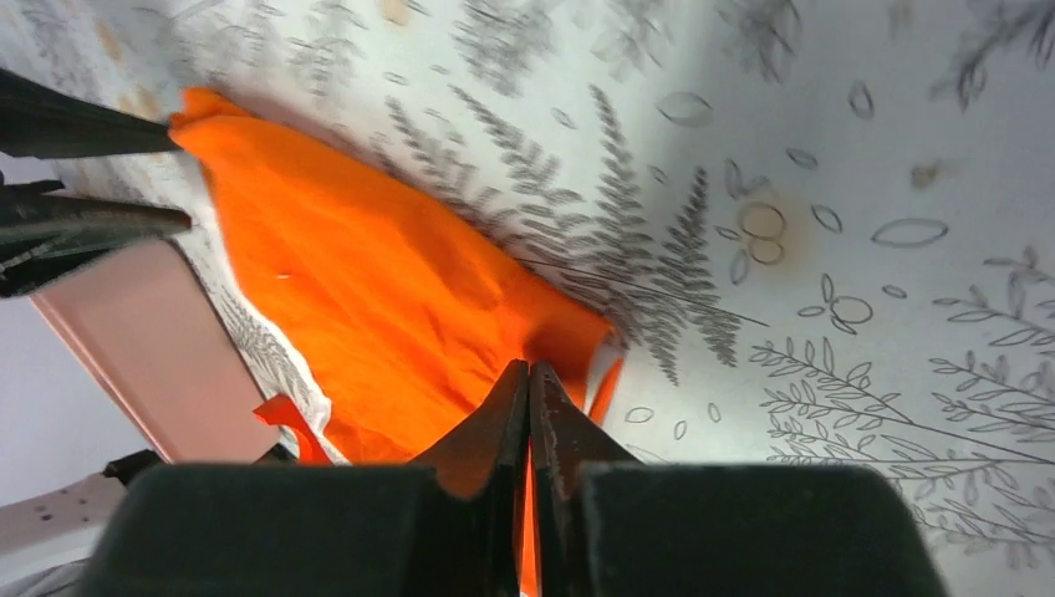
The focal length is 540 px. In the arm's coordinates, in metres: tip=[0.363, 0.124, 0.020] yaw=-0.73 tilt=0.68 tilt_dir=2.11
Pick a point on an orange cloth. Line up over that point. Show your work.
Orange cloth: pixel (404, 305)
Going straight down, the gripper lands at: (571, 331)
Gap right in the image ≈ -0.060 m
Gap up in the image ≈ -0.009 m (as if seen from straight overhead; perspective puts the point's pixel above the landing spot)
Image right, in the arm's axes = (cos(yaw), sin(yaw)) = (cos(-0.73), sin(-0.73)) = (0.745, -0.667)
Image up, in the arm's axes = (-sin(yaw), cos(yaw)) = (0.667, 0.745)
Move = gap right · image right + gap up · image up = -0.060 · (0.745, -0.667) + (-0.009) · (0.667, 0.745) = (-0.051, 0.033) m
Goal = tip + move = (0.363, 0.124) + (-0.051, 0.033) = (0.312, 0.157) m
Distance to move = √((-0.051)² + 0.033²) = 0.061 m
Already lined up (within 0.02 m)? 0.061 ≥ 0.02, so no
